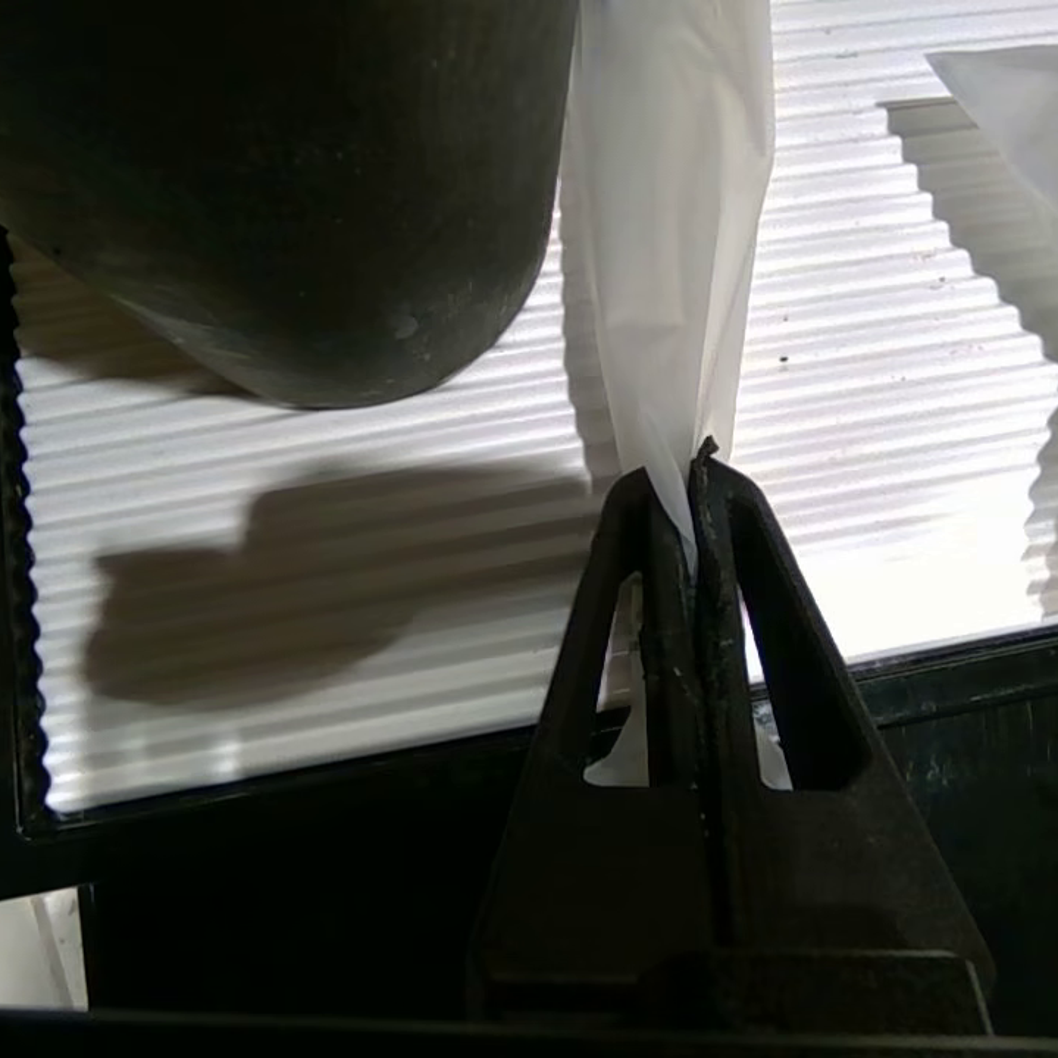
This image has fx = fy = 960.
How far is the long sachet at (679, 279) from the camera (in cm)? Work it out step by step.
Real size: about 2.7 cm
Opposite edges: (563, 267), (750, 287)
Apparent size = sqrt((750 - 563)^2 + (287 - 267)^2) = 188 px
Depth = focal length * real size / apparent size = 960 * 2.7 / 188 = 13.8 cm
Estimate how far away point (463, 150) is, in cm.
8.2
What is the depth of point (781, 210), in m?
0.141
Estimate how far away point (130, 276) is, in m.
0.086
